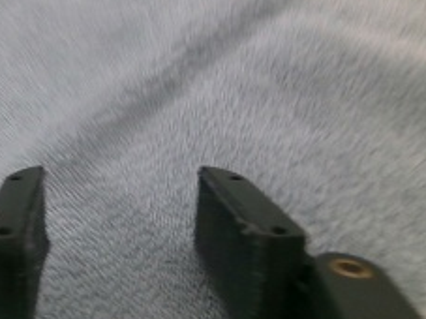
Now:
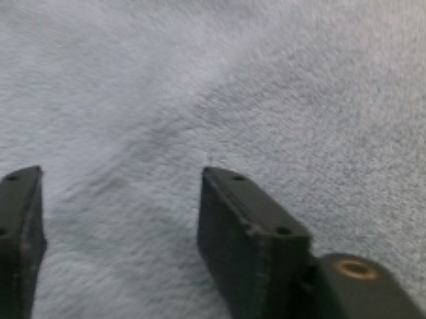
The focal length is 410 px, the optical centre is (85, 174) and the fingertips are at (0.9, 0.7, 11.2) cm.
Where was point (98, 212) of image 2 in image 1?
[99, 212]
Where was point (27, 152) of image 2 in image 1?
[20, 150]
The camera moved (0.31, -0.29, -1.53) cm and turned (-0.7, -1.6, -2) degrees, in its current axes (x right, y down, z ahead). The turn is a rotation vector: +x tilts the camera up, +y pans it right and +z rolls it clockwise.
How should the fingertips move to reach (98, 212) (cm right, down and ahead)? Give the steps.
Same point in image 1: (99, 212)
Lens distortion: small
With the camera's turn undone = (99, 212) rotated by (0.7, 1.6, 2) degrees = (109, 208)
Shift in x = 109 - 98 = 11 px
Pixels from centre = 109 - 85 = 24 px
Depth = (focal length * move right - pixels from centre * move ahead) / shift = (410 * 0.31 - 24 * (-1.53)) / 11 = (127.1 - (-36.72)) / 11 = 163.82 / 11 = 14.9 cm
Right of the camera = (x - centre x) * depth / focal length = (98 - 85) * 14.9 / 410 = 0.5 cm
Down from the camera = (y - centre y) * depth / focal length = (212 - 174) * 14.9 / 410 = 1.4 cm
Offset = (right, down, depth) - fingertips = (0.5, 1.4, 14.9) - (0.9, 0.7, 11.2) = (-0.4, 0.7, 3.7) cm
Would closing now pinch that exact spot? no
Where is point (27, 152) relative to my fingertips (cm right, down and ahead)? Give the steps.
Same point in image 1: (20, 150)
Lens distortion: small
With the camera's turn undone = (20, 150) rotated by (0.7, 1.6, 2) degrees = (33, 143)
Shift in y = 143 - 152 = -9 px, too small to triangulate
Depth by eye ~ 16.3 cm
Right of the camera = (x - centre x) * depth / focal length = (27 - 85) * 16.3 / 410 = -2.3 cm
Down from the camera = (y - centre y) * depth / focal length = (152 - 174) * 16.3 / 410 = -0.9 cm
Offset = (right, down, depth) - fingertips = (-2.3, -0.9, 16.3) - (0.9, 0.7, 11.2) = (-3.2, -1.6, 5.1) cm
Would closing now pinch that exact spot? no
